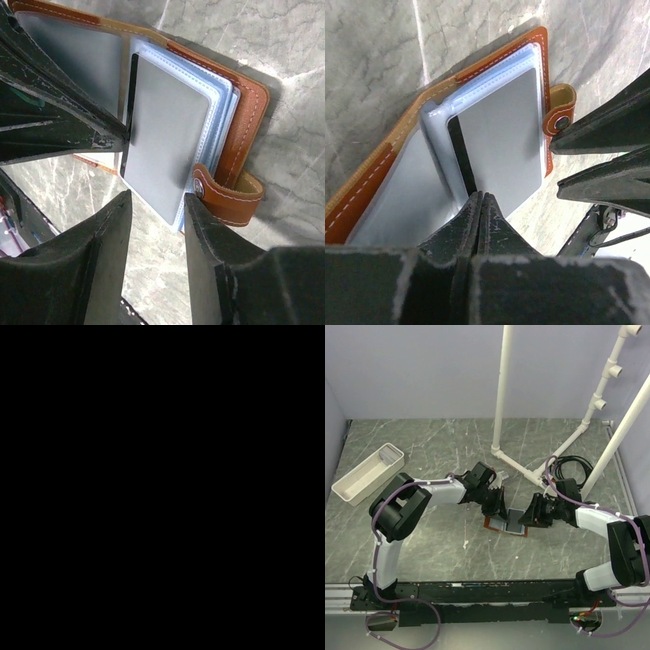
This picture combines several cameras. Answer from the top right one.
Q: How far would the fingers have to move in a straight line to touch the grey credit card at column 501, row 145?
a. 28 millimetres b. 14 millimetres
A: a
